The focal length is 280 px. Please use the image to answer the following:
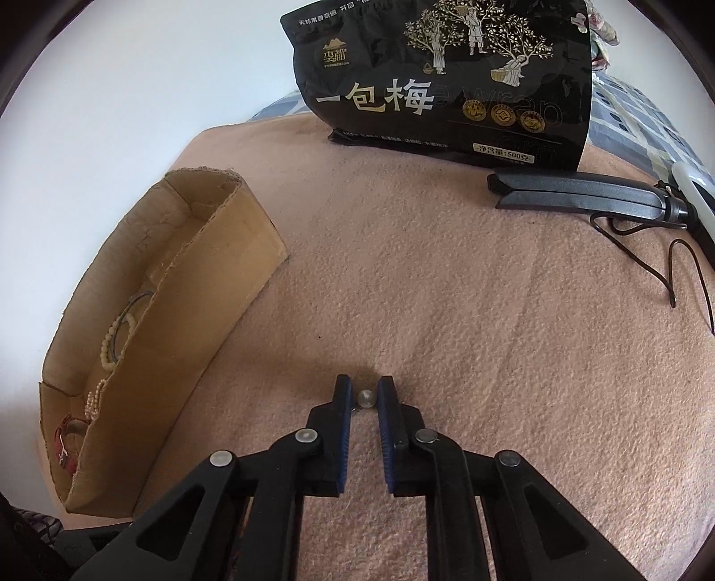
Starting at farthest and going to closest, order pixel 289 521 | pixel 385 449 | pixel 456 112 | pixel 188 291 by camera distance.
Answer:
1. pixel 456 112
2. pixel 188 291
3. pixel 385 449
4. pixel 289 521

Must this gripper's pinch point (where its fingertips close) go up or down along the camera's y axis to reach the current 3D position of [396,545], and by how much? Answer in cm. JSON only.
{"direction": "down", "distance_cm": 6.3}

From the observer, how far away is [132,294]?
0.21m

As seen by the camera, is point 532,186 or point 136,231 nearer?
point 532,186

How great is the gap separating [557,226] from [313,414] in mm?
176

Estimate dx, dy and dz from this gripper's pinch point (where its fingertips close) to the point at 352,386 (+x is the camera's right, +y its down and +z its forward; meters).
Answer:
(-0.004, -0.002, -0.007)

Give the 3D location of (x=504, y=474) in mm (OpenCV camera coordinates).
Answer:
(40, 46, 59)

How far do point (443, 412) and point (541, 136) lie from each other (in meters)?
0.18

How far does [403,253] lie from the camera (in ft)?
0.51

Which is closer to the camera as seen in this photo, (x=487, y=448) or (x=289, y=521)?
(x=289, y=521)

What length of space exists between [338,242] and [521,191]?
0.12 metres

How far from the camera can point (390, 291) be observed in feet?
0.47

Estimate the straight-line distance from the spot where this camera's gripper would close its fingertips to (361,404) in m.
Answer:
0.01

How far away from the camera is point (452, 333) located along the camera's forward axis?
4.92 inches

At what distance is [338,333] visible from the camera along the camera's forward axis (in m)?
0.14

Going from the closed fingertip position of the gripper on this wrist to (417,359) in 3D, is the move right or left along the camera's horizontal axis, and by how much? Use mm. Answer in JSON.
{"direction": "right", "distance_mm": 26}

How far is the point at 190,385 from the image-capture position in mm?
140

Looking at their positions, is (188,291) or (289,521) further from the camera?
(188,291)

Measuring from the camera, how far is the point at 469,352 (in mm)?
118

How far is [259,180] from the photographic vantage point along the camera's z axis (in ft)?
0.79

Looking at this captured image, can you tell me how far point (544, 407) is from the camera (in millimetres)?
97

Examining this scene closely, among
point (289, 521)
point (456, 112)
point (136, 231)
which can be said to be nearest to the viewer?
point (289, 521)

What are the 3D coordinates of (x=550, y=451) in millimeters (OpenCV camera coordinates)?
(83, 61, 86)

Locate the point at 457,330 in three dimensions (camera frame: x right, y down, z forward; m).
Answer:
(0.046, 0.010, 0.125)

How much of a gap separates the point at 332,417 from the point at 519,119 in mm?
196

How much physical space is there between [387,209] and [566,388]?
0.15m

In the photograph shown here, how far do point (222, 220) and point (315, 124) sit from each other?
0.783 ft
